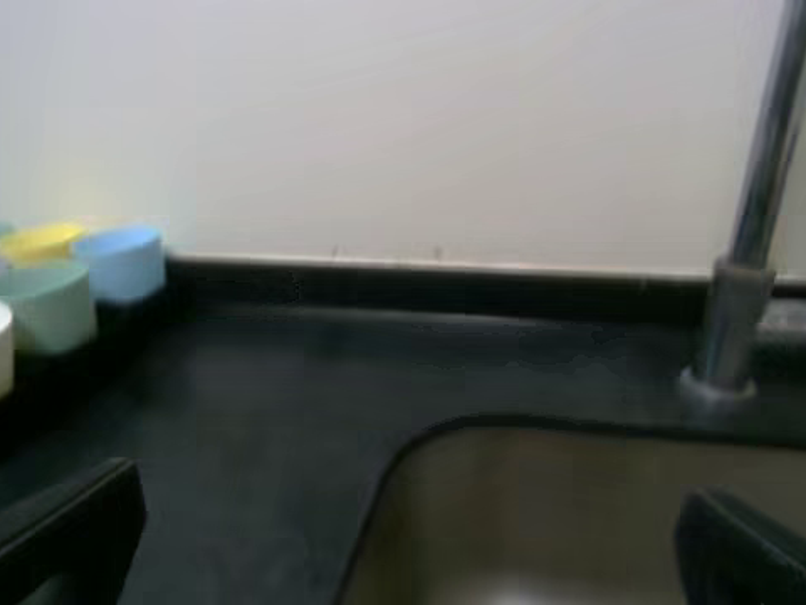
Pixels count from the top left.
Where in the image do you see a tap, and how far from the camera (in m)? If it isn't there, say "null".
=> (756,219), 0.334 metres
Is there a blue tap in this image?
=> no
